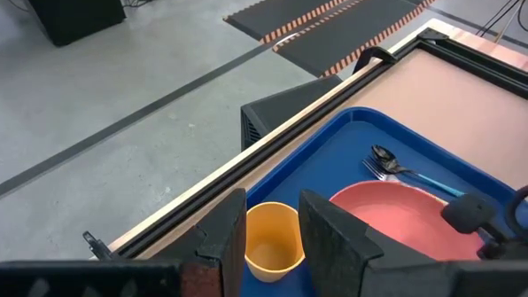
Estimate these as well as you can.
Left or right of the gripper: the cup?
Options: right | left
right

Tell me how much farther the gripper must advance to line up with the cup.
Options: 25.2 cm | 15.8 cm | 9.9 cm | 6.2 cm
25.2 cm

Robot, how far up or down in your own frame do you need to shift to line up with the cup?
Options: up 23.6 cm | down 23.6 cm
down 23.6 cm

